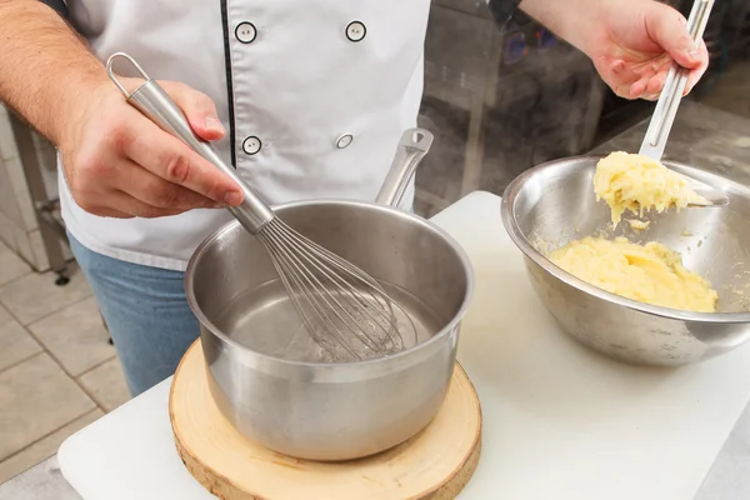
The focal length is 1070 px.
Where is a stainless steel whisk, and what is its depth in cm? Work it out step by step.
Position in the image: (291, 253)
Endpoints: (111, 58), (386, 353)
Size in pixels = √((386 − 111)² + (353 − 58)²) = 403 px
True size ≈ 28.2 cm
Depth = focal length × true size ÷ size in pixels = 1070 × 28.2 ÷ 403 = 74.9 cm
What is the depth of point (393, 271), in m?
0.781
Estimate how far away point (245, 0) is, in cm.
77.1
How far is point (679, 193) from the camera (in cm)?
80.3
